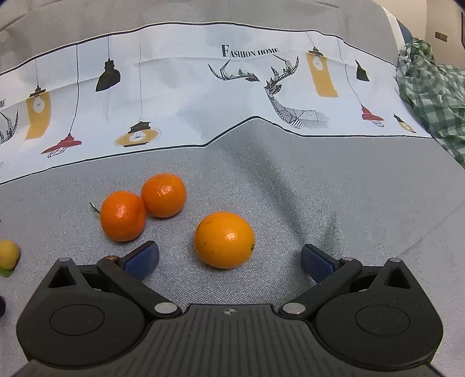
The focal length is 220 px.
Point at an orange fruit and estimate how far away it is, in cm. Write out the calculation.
Position in the image: (223, 237)
Endpoints: (194, 240), (254, 240)
Apparent size = 254 - 194 = 60 px
Actual size: about 3.7 cm
Depth = focal length * actual size / apparent size = 220 * 3.7 / 60 = 13.6 cm
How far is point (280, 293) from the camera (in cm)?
12.0
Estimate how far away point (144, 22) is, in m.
0.30
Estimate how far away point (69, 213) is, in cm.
16.2
